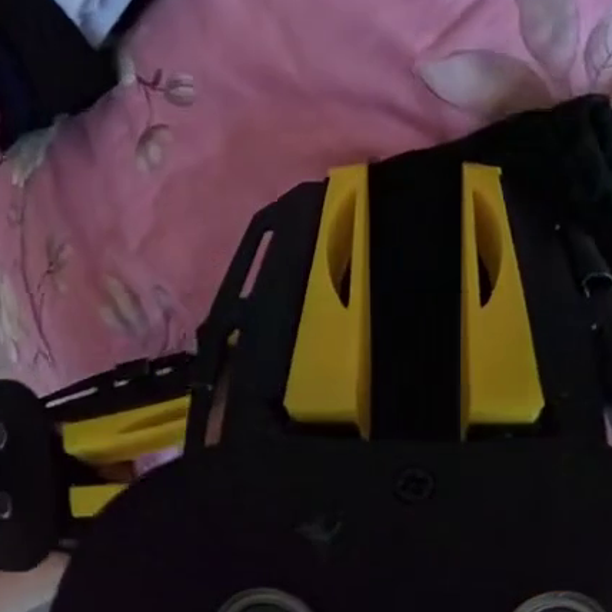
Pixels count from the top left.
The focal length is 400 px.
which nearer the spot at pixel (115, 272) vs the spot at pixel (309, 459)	spot at pixel (309, 459)
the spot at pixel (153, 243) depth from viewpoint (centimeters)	22.0
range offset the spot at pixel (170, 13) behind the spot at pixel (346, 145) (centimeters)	4.3
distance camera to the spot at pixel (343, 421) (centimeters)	6.9
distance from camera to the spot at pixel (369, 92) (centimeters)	13.2
